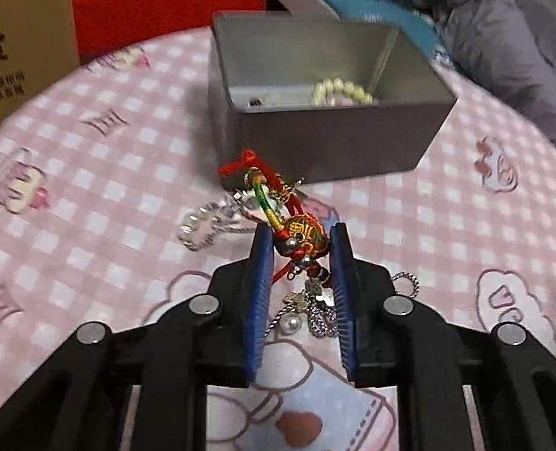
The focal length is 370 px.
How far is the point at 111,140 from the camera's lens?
226 mm

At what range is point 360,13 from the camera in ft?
3.120

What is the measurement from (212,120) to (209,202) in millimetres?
62

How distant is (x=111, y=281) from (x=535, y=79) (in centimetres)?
86.4

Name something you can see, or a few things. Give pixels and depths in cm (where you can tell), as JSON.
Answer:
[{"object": "red bench", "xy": [160, 9], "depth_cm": 110.4}, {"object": "gold-and-red charm bracelet", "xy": [299, 236]}, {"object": "open grey tin box", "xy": [329, 132], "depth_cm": 19.6}, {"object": "pearl bracelet", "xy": [341, 93]}]

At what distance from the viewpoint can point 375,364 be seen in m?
0.072

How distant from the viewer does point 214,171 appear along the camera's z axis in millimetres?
229

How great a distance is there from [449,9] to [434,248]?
107.9 centimetres

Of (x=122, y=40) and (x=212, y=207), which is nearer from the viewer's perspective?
(x=212, y=207)

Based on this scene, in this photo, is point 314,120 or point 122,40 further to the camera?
point 122,40

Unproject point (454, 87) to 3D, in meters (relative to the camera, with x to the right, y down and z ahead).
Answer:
(0.178, -0.133, 0.326)

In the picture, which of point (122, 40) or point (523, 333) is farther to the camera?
point (122, 40)

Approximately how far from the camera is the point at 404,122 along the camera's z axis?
8.07 inches

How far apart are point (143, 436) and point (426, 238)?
0.696ft

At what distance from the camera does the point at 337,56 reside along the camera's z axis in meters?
0.259

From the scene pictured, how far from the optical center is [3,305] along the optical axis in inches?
6.24

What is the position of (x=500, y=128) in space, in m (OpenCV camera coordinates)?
(0.215, -0.084, 0.305)

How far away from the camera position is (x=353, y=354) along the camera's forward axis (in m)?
0.075
